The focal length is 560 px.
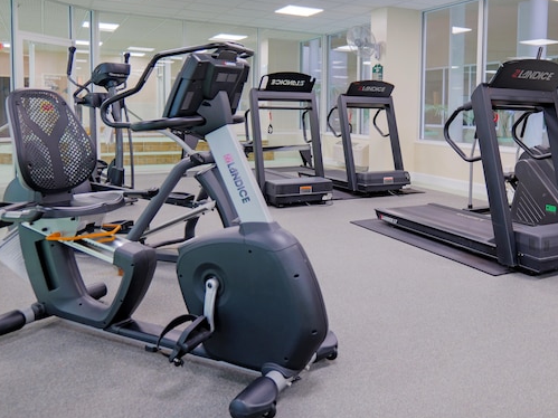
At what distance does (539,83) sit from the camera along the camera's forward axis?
13.3 ft

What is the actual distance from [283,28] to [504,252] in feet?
28.0

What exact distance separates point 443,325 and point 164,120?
5.85ft

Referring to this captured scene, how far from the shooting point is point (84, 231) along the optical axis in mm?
2800

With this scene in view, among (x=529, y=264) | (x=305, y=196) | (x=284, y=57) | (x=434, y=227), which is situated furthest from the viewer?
(x=284, y=57)

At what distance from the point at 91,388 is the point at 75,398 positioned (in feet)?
0.29

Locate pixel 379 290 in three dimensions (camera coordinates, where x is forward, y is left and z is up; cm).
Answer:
(355, -64, -52)

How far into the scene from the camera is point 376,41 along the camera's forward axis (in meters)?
9.14

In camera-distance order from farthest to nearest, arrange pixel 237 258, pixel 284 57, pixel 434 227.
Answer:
pixel 284 57 > pixel 434 227 > pixel 237 258

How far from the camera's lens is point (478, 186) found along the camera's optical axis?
7744 millimetres

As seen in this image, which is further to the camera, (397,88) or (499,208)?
(397,88)

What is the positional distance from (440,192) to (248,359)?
6.00 metres

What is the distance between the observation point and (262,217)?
2164 millimetres

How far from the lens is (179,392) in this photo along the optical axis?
7.34ft

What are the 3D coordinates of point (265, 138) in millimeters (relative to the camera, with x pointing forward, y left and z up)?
(12976, 304, 1637)

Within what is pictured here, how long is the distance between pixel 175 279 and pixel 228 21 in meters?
8.01

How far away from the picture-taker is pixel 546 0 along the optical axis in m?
7.13

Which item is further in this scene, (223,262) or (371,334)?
(371,334)

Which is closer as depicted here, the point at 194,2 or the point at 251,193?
the point at 251,193

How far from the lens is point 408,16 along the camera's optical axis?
913 cm

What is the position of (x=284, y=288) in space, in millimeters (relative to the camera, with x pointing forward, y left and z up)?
(2086, -21, -297)

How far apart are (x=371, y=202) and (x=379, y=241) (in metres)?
2.06

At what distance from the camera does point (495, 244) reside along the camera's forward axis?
13.1 feet
